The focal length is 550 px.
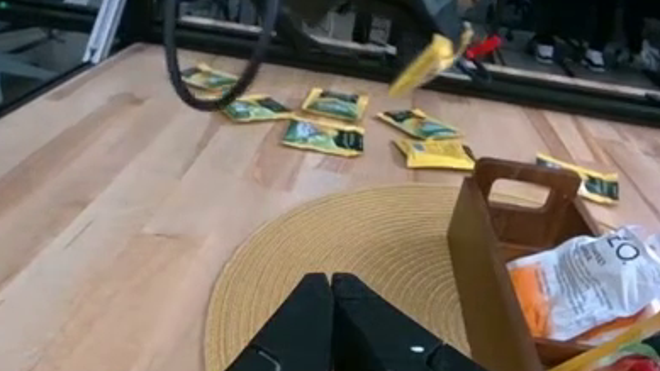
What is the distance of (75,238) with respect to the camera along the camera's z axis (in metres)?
0.342

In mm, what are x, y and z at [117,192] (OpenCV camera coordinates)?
(-157, 5, 398)

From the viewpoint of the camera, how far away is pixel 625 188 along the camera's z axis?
0.521 metres

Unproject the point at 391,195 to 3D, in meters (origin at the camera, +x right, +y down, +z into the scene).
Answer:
(0.048, 0.009, 0.451)

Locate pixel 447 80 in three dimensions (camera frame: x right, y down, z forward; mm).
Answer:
(145, -132, 714)

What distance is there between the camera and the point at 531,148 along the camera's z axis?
58.4 centimetres

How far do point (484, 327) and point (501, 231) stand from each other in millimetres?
124

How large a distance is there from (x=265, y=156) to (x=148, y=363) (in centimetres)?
25.1

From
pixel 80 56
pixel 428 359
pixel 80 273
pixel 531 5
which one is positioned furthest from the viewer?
pixel 531 5

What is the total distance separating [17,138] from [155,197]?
0.498 ft

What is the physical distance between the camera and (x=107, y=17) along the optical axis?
675mm

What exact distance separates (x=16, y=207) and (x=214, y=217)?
0.445ft

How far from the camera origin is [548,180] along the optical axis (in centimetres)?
37.7

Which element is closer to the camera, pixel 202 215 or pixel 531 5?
pixel 202 215

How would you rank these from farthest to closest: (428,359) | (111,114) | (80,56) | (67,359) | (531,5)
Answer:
(531,5) → (80,56) → (111,114) → (67,359) → (428,359)

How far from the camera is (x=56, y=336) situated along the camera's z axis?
26.9cm

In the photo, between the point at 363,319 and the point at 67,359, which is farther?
the point at 67,359

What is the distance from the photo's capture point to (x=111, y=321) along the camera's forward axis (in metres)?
0.284

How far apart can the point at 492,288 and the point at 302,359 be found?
23.1cm

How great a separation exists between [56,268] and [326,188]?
0.693 feet

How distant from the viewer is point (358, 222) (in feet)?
1.334

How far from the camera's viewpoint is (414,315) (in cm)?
32.4

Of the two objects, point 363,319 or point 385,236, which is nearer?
point 363,319
